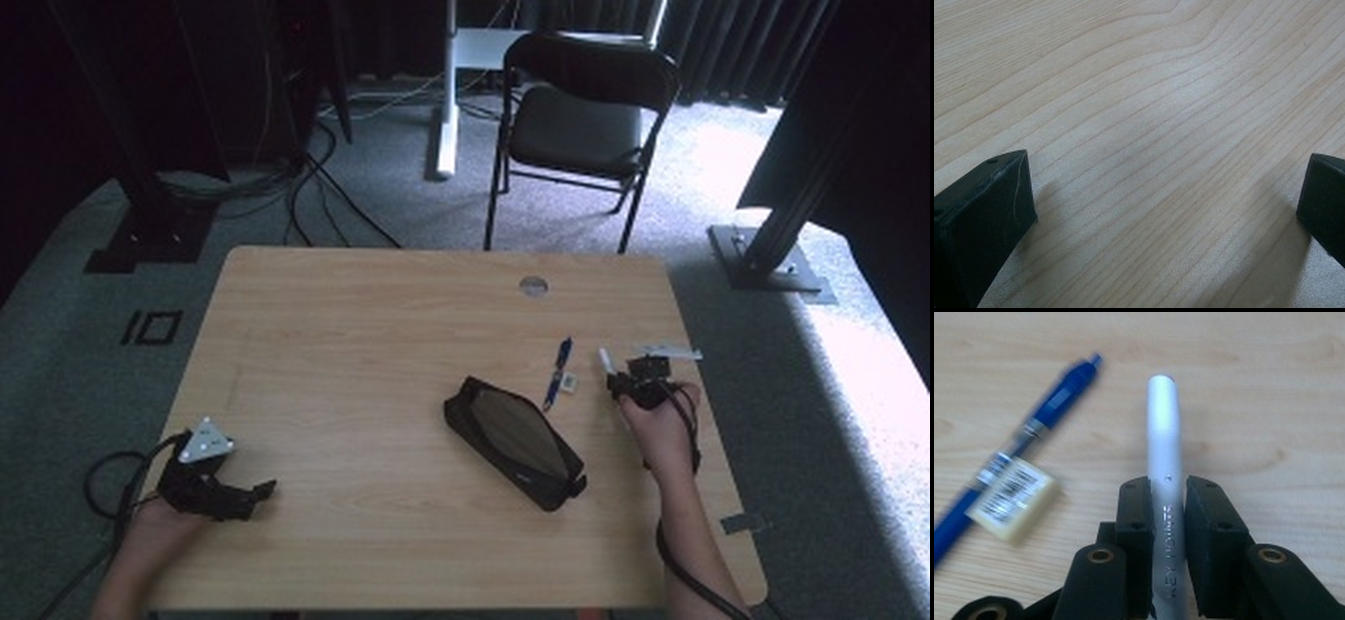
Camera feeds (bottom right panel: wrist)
Prompt: Test: the small labelled eraser at (1010, 497) width greater than 2.1cm? (yes/no)
Response: yes

Prompt: Pick the nearer of the small labelled eraser at (1010, 497) and the blue pen at (1043, 417).
Response: the small labelled eraser

